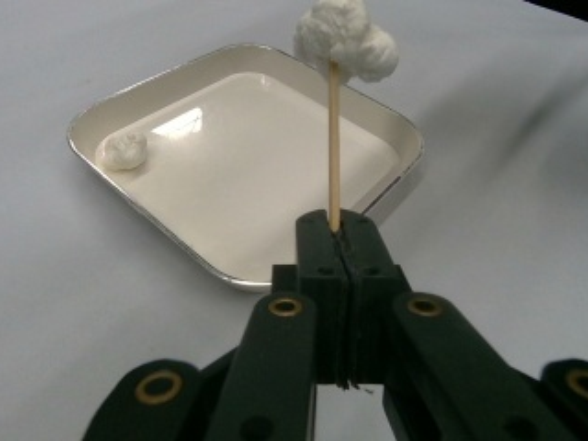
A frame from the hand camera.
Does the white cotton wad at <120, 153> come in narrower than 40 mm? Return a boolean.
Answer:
true
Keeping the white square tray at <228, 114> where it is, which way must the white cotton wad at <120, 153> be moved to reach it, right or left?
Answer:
right
